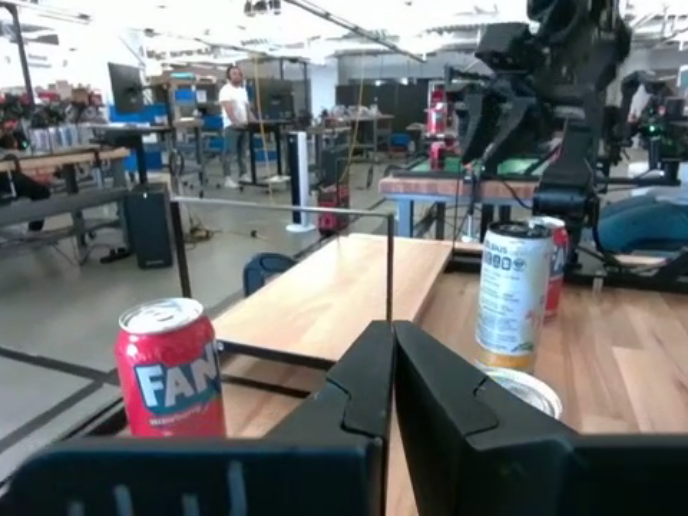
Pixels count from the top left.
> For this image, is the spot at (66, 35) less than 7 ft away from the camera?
no
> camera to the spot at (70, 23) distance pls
about 15.2 ft
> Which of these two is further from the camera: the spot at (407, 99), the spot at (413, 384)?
the spot at (407, 99)
